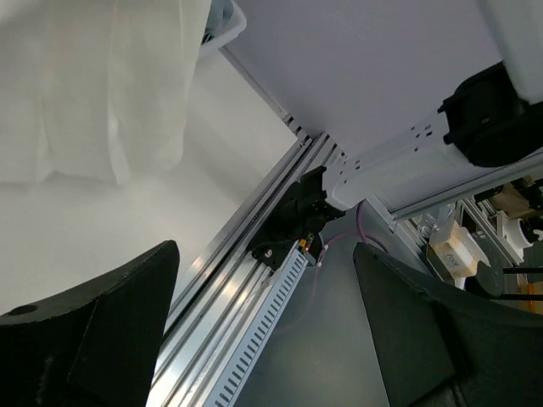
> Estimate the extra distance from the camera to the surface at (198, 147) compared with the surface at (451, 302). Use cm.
51.0 centimeters
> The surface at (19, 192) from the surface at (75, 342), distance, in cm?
43.2 centimeters
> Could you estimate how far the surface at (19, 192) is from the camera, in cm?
40.3 centimeters
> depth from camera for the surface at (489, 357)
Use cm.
5.9 centimeters
